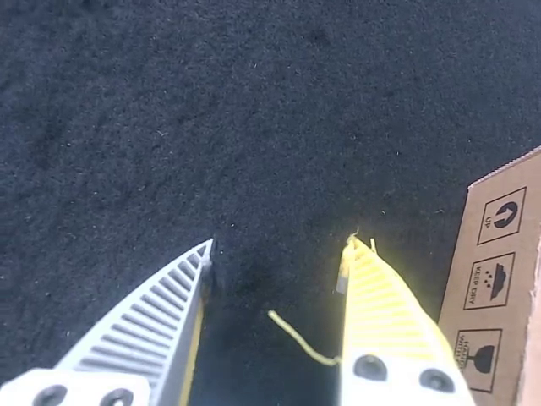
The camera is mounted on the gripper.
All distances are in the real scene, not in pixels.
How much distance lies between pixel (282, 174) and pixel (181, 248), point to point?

~0.058 meters.

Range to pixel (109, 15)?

~0.197 meters.

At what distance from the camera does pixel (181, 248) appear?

~0.161 meters.

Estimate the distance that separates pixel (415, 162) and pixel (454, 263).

~0.053 meters.

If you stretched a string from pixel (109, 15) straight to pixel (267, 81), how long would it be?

~0.087 meters.

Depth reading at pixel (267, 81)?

~0.201 meters.

